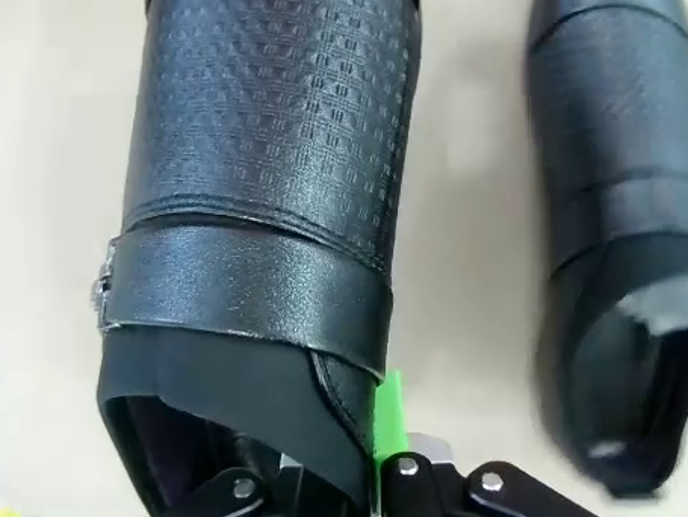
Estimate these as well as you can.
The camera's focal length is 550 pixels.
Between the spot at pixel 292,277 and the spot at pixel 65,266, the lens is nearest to the spot at pixel 292,277.
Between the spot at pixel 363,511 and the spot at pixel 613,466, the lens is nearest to the spot at pixel 363,511.
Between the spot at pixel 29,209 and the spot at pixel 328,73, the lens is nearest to the spot at pixel 328,73.
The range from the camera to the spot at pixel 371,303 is 10.5 centimeters.
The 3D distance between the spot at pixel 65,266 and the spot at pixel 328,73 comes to 25.1 centimeters.
